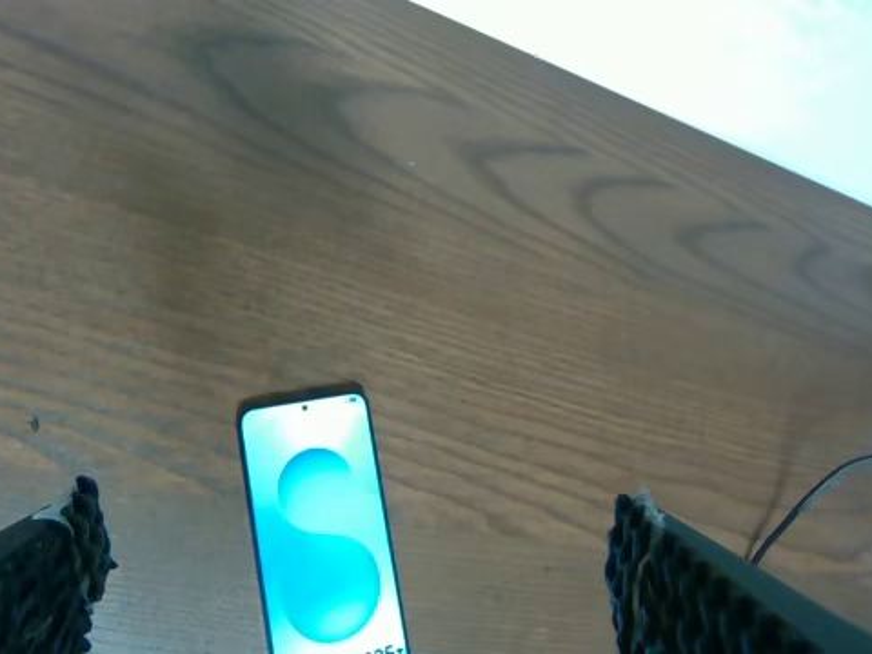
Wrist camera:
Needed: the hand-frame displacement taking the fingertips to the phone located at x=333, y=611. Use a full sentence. Seen from the gripper's frame, the fingertips reach the phone located at x=333, y=611 by moving 1.6 centimeters left, 19.9 centimeters down and 14.2 centimeters forward.
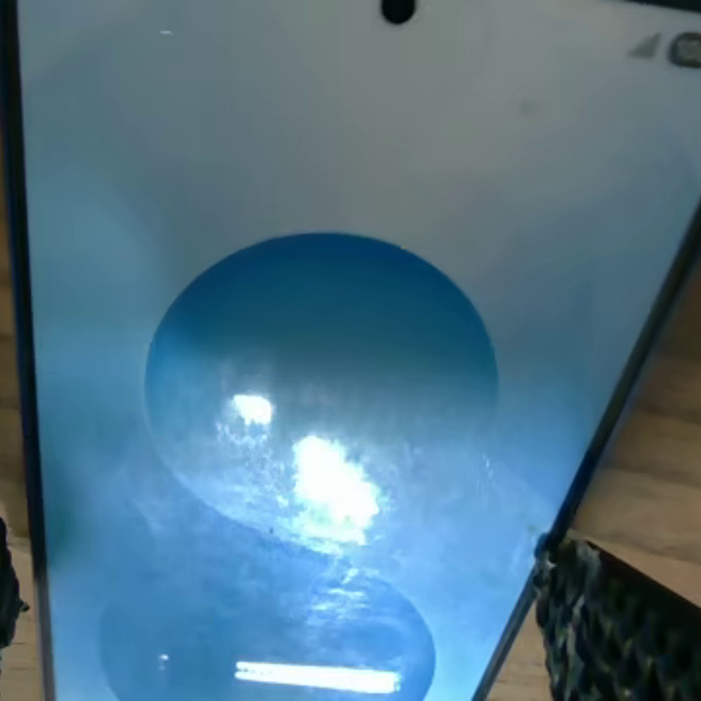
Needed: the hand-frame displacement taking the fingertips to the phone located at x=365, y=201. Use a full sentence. Seen from the gripper's frame, the fingertips reach the phone located at x=365, y=201 by moving 1.0 centimeters right, 5.6 centimeters up and 0.0 centimeters forward.
